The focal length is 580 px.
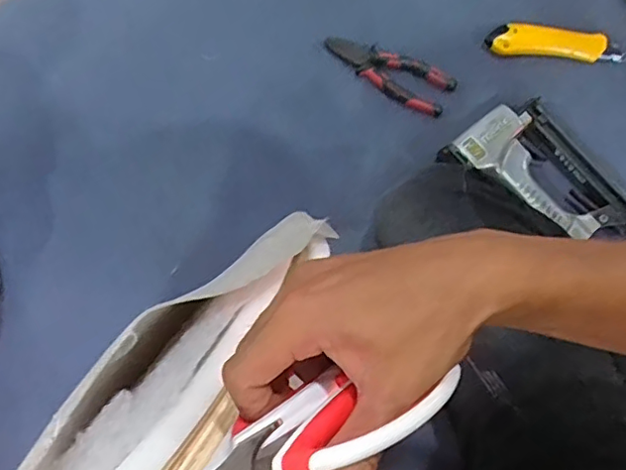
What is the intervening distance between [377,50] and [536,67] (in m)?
0.19

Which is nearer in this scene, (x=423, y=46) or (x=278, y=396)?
(x=278, y=396)

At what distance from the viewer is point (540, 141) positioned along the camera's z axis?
64.0 centimetres

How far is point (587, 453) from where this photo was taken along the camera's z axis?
0.43 meters

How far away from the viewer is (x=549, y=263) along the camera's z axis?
0.26 m

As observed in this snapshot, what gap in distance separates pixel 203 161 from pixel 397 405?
0.45 metres

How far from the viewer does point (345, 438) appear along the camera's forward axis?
0.781 feet

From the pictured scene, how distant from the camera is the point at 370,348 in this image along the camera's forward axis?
0.25 m

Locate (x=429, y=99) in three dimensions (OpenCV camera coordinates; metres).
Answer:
(0.132, -0.153, 0.655)

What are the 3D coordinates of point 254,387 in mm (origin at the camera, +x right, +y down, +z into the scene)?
(-26, 68, 261)

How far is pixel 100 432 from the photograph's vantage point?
0.836 feet

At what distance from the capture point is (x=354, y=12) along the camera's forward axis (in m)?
0.69

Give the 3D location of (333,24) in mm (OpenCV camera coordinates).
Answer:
(24, -254, 699)

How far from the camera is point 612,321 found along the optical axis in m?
0.26

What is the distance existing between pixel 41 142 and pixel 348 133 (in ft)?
1.11

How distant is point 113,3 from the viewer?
0.70 m

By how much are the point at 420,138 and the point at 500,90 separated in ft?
0.36

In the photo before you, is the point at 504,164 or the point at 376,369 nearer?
the point at 376,369

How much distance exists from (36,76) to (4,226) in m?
0.18

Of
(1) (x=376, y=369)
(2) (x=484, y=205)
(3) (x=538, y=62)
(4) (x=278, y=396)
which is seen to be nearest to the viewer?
(1) (x=376, y=369)

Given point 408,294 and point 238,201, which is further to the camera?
point 238,201

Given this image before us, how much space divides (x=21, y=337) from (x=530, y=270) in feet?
1.77

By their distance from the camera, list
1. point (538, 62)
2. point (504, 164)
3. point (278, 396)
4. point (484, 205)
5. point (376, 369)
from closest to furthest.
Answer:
point (376, 369), point (278, 396), point (484, 205), point (504, 164), point (538, 62)
